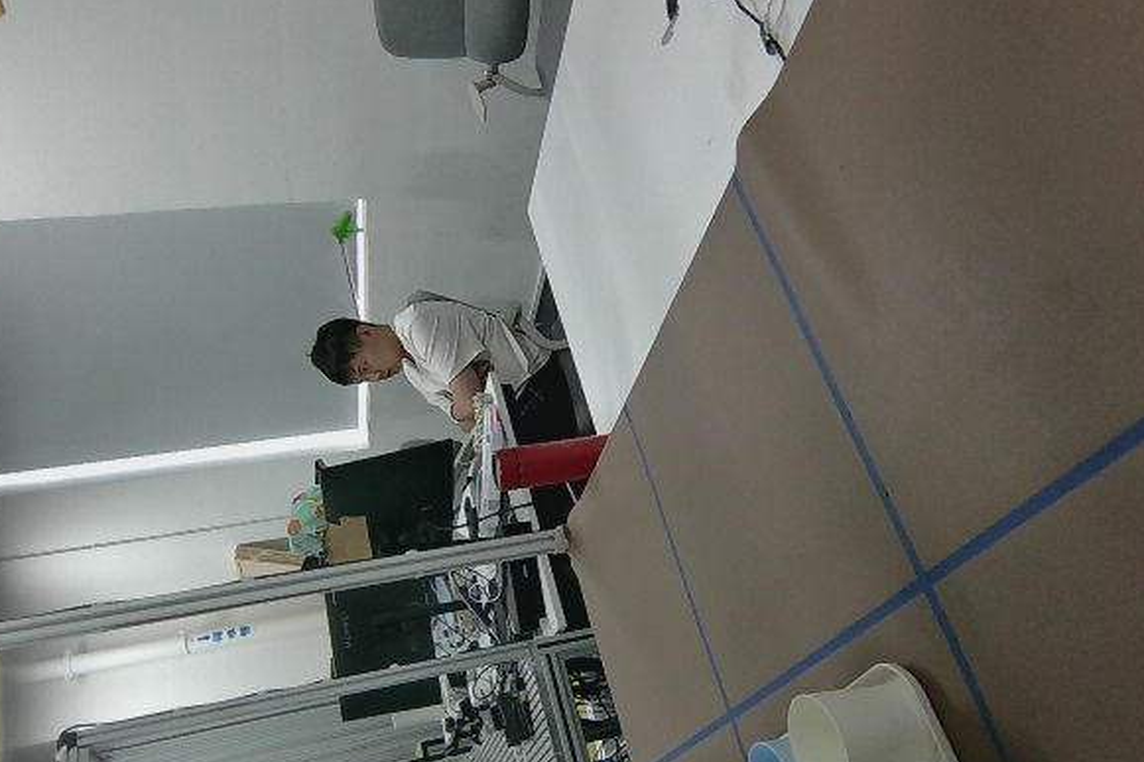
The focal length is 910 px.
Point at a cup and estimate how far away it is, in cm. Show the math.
Pixel: (855, 737)
Edges: (797, 758), (918, 707)
Size in pixels = sqrt((918 - 797)**2 + (758 - 707)**2) = 131 px
Actual size ~ 9.6 cm
Distance from the camera = focal length * actual size / size in pixels = 910 * 9.6 / 131 = 66.7 cm
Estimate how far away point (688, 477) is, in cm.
100.7
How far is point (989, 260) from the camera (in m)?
0.549
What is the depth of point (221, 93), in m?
2.805
